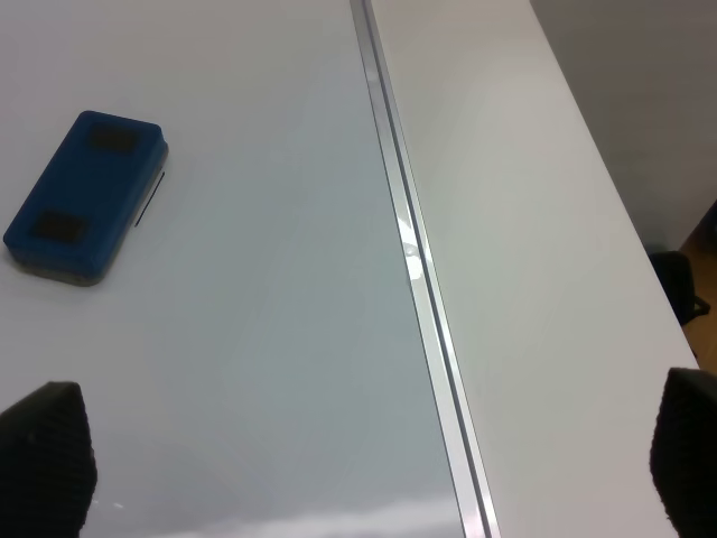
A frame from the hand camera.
[INFO] short dark dash (x, y): (150, 198)
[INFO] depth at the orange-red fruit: orange-red fruit not found
